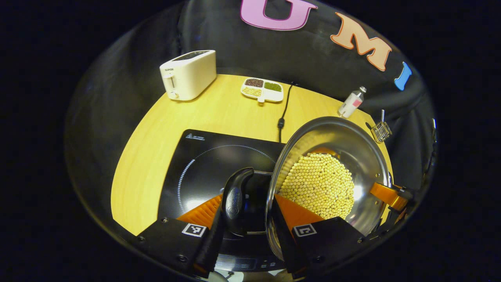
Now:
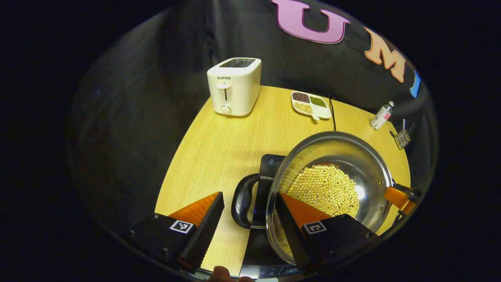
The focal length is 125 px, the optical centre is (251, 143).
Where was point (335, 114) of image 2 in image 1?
[290, 99]
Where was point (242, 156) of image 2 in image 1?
[179, 134]
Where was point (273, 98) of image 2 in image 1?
[224, 84]
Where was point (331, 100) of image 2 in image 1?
[292, 86]
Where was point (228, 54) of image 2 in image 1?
[192, 48]
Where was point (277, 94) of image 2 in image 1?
[230, 81]
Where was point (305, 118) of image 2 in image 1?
[252, 101]
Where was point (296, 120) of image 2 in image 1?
[240, 103]
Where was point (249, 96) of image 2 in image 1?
[193, 83]
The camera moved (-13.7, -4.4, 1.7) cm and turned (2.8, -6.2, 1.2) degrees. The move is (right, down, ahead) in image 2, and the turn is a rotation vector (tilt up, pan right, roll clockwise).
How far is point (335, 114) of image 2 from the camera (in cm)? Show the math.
Same point in image 1: (290, 99)
Lens distortion: too large to triangulate
Depth ≈ 41.0 cm
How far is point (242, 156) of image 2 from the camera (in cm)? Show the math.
Same point in image 1: (179, 134)
Lens distortion: too large to triangulate
Depth ≈ 28.6 cm
